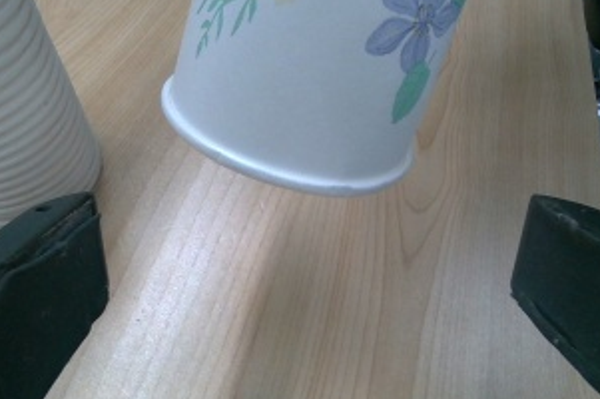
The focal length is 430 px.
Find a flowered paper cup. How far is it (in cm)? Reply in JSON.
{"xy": [300, 86], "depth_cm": 8.9}
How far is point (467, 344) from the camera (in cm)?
18.4
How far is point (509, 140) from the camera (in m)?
0.247
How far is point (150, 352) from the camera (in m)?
0.173
